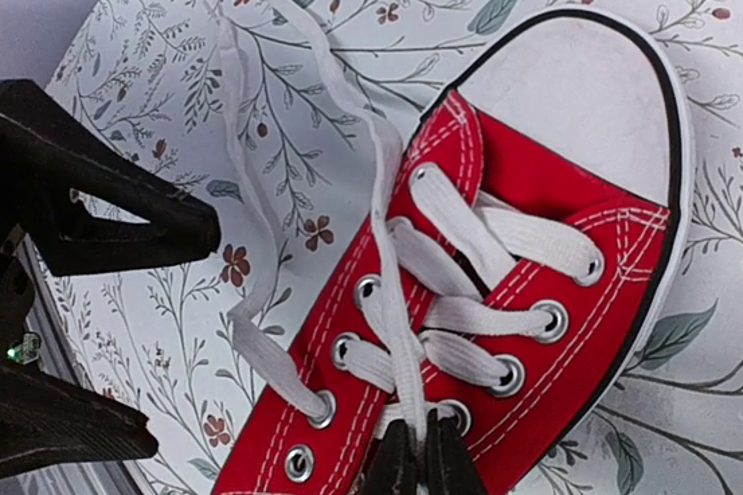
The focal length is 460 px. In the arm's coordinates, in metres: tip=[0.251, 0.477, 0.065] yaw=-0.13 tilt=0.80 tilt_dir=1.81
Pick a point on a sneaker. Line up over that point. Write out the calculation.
Sneaker: at (501, 279)
Spot straight below the gripper: (421, 436)
Error right in the picture ~ 0.018 m
Error up in the picture ~ 0.036 m
Picture right, in the arm's axes = (cos(yaw), sin(yaw)) = (cos(-0.13), sin(-0.13)) = (0.992, -0.130)
Picture up, in the arm's axes = (-sin(yaw), cos(yaw)) = (0.130, 0.992)
Move = error right * picture right + error up * picture up = 0.018 * (0.992, -0.130) + 0.036 * (0.130, 0.992) = (0.023, 0.033) m
Target = tip + move = (0.251, 0.477) + (0.023, 0.033) = (0.274, 0.510) m
Length of the move = sqrt(0.023**2 + 0.033**2) = 0.040 m
Lined up before the move (within 0.02 m)? 0.040 >= 0.02, so no
